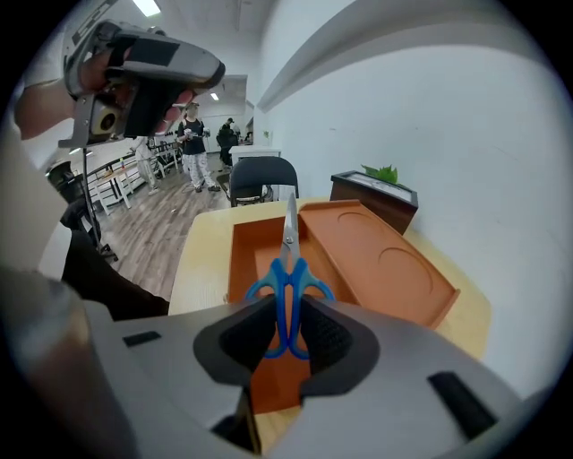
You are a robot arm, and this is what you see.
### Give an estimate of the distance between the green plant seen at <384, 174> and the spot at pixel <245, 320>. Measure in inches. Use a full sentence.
A string stretched from the green plant seen at <384, 174> to the spot at pixel <245, 320> would measure 20.6 inches.

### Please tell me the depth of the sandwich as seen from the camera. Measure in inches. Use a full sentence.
I'd need a view that shows the sandwich, and this one doesn't.

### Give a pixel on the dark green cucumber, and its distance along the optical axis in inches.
I can't answer that: there isn't a dark green cucumber in the photo.

